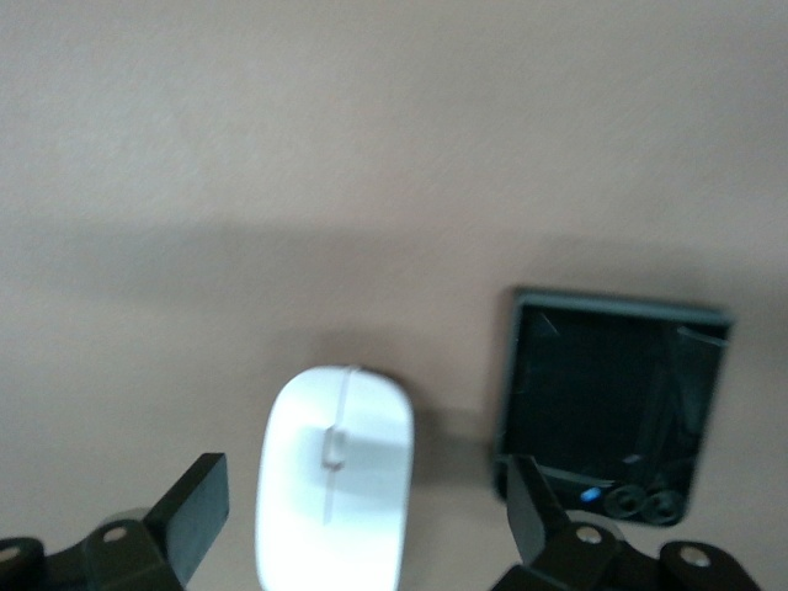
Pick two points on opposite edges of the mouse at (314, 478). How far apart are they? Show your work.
True size: about 5.8 cm
Edge pixels: (259, 478), (410, 478)
Apparent size = 410 - 259 = 151 px
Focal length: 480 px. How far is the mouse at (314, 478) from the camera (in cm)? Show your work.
Depth = focal length * true size / apparent size = 480 * 5.8 / 151 = 18.4 cm
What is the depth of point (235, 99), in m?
0.18
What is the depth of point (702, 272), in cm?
16.7
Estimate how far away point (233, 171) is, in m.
0.18
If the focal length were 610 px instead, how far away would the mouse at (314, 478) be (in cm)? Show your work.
Depth = focal length * true size / apparent size = 610 * 5.8 / 151 = 23.4 cm
